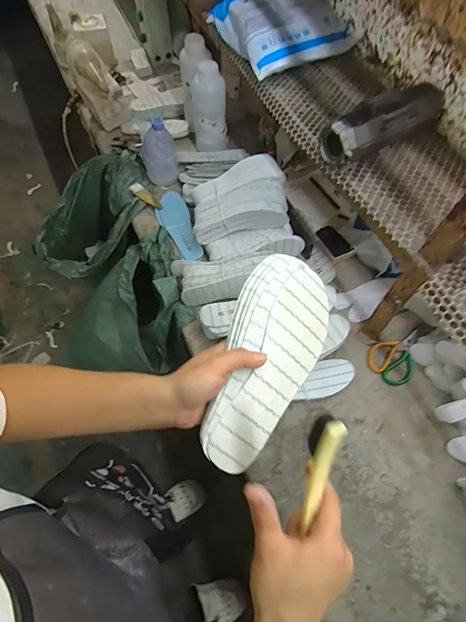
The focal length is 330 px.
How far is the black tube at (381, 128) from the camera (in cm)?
61.4
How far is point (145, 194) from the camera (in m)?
0.95
